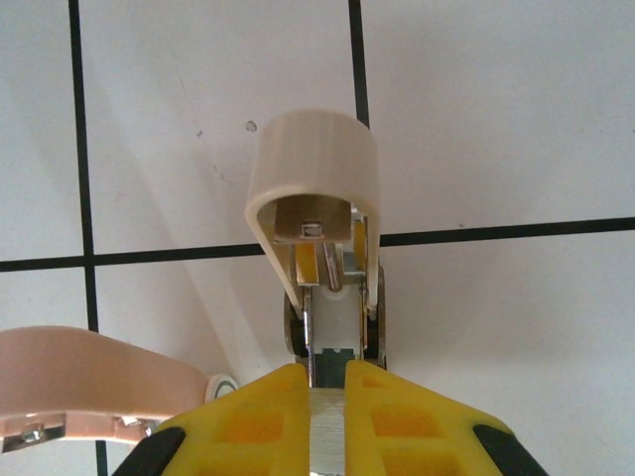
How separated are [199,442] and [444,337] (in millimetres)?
87

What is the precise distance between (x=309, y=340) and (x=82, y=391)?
0.168ft

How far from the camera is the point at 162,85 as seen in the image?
0.445ft

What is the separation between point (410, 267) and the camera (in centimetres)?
12.6

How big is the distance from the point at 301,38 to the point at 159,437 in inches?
4.80

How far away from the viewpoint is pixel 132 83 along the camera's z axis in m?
0.137

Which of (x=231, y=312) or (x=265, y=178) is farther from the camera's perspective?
(x=231, y=312)

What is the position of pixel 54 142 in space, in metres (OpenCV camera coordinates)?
(-0.095, -0.036, 0.140)

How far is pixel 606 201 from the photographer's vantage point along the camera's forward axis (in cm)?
11.9

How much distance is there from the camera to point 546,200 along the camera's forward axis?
12.1 cm

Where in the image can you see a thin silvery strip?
(327, 431)

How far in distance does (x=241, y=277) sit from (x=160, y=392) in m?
0.048

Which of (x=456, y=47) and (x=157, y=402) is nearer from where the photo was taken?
(x=157, y=402)

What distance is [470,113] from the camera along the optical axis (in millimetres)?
123

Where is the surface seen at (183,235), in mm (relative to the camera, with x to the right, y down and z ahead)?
(-46, -2, 135)

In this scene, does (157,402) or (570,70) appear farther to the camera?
(570,70)

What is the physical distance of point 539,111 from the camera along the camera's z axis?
121 millimetres

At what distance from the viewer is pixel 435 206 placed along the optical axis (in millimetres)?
125
